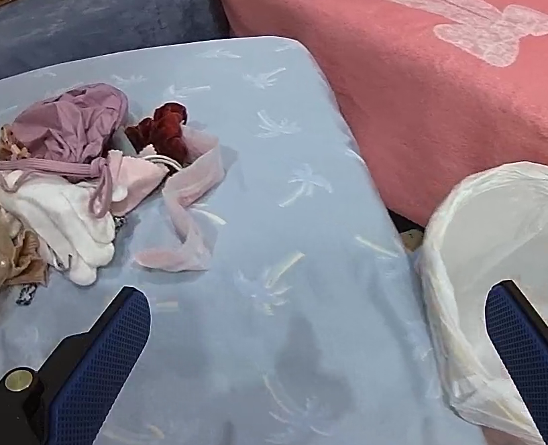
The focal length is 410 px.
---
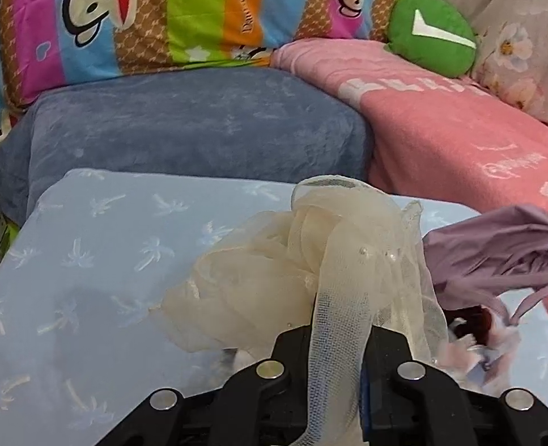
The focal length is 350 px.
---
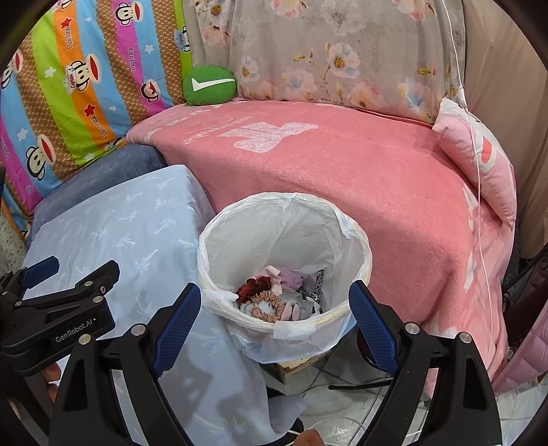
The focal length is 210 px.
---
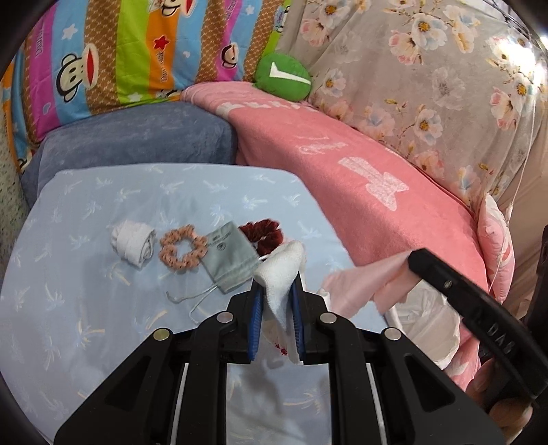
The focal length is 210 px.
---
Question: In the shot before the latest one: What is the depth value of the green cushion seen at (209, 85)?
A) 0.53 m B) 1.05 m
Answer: B) 1.05 m

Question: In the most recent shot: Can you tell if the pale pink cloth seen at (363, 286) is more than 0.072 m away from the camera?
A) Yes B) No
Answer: A) Yes

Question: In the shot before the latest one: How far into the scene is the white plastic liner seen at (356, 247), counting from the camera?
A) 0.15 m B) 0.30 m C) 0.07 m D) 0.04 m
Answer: B) 0.30 m

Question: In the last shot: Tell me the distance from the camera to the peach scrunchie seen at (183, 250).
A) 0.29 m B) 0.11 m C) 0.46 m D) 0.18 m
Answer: A) 0.29 m

